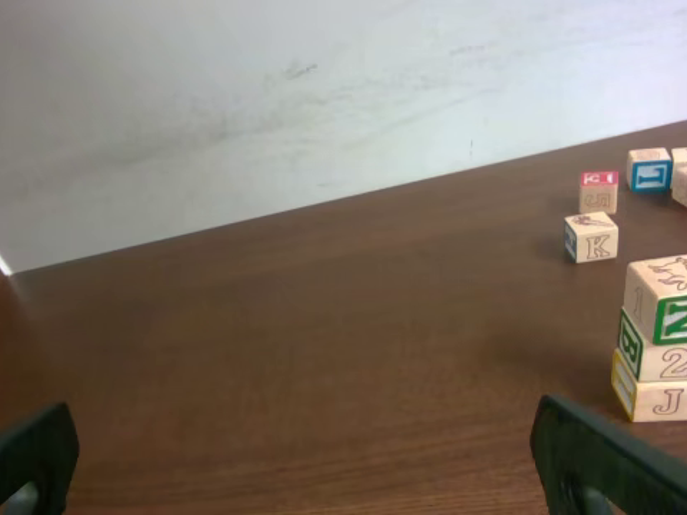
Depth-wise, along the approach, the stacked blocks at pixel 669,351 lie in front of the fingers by 113 millimetres.
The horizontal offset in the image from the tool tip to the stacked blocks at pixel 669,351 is 178 millimetres right.
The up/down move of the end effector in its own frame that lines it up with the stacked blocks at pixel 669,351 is 68 millimetres down.
